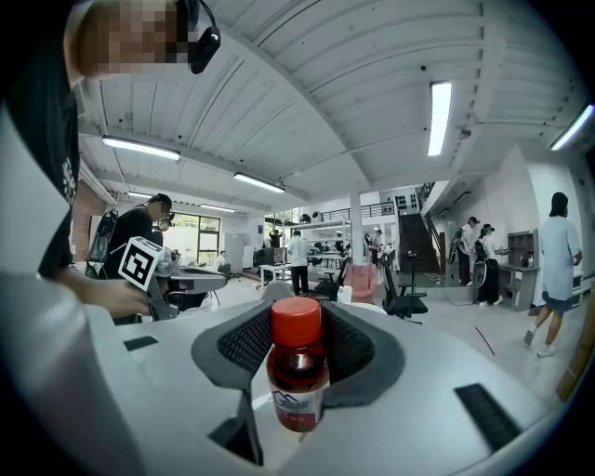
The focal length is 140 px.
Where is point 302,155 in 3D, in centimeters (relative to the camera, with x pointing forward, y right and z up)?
(242.2, 8.5, 145.6)

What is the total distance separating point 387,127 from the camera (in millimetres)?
1544

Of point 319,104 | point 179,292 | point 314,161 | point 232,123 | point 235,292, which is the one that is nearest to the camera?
point 179,292

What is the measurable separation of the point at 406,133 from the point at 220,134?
2.833 metres

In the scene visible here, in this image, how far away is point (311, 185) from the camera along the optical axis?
12.294 feet

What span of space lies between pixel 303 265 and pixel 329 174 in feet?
7.151

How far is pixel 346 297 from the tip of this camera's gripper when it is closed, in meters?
1.341

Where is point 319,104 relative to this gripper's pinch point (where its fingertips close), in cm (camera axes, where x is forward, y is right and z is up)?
(122.2, 26.2, 160.4)

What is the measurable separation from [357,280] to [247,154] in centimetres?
327.4

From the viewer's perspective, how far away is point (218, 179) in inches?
127.20

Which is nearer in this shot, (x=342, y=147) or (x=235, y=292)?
(x=342, y=147)

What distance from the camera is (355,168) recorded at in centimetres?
248.7

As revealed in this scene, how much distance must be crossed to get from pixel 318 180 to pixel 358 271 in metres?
2.364

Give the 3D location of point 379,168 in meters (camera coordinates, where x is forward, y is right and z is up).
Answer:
(2.659, 1.774, 1.422)

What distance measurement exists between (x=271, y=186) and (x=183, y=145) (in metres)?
1.882

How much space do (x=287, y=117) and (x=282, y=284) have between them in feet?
7.270

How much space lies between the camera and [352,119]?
1513mm

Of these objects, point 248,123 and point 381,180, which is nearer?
point 248,123

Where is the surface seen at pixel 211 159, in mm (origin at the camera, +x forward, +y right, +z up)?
(2227, -1623, 1403)

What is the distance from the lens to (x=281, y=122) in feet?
5.359

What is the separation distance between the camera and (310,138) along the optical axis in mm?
1952

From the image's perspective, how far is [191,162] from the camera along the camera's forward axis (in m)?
2.034

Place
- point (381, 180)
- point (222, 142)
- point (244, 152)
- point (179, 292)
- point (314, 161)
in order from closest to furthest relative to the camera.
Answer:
1. point (179, 292)
2. point (222, 142)
3. point (244, 152)
4. point (314, 161)
5. point (381, 180)

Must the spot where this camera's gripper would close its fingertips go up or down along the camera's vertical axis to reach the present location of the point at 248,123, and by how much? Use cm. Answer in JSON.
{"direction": "up", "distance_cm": 159.5}

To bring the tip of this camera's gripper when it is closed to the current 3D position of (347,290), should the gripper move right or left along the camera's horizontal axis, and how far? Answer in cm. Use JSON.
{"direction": "right", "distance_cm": 47.9}

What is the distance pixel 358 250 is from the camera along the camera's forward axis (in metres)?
3.306
